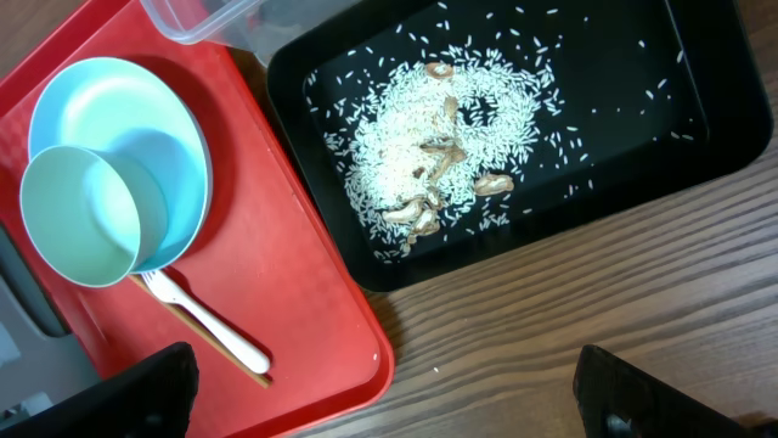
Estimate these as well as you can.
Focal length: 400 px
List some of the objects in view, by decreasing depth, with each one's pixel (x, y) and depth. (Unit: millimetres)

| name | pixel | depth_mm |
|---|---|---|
| gray plastic object | [39, 371] | 374 |
| wooden chopstick | [184, 316] | 373 |
| light green cup | [92, 217] | 370 |
| white plastic fork | [157, 282] | 366 |
| red tray | [264, 259] | 347 |
| light blue bowl | [117, 106] | 344 |
| brown dried food piece | [427, 224] | 305 |
| brown dried food piece | [411, 212] | 305 |
| brown dried food piece | [434, 200] | 300 |
| brown dried food piece | [454, 155] | 291 |
| brown dried food piece | [490, 184] | 290 |
| brown dried food piece | [444, 145] | 290 |
| brown dried food piece | [450, 104] | 286 |
| brown dried food piece | [435, 69] | 284 |
| white rice pile | [491, 106] | 281 |
| black baking tray | [669, 96] | 258 |

